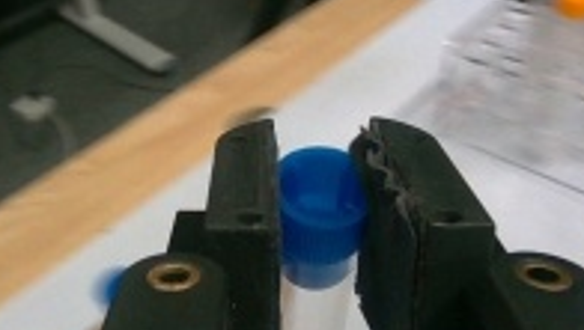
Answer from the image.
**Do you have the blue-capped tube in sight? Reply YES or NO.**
YES

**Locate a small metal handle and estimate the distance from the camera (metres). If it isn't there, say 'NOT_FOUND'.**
NOT_FOUND

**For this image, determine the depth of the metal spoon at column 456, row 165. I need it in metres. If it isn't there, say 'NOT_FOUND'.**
NOT_FOUND

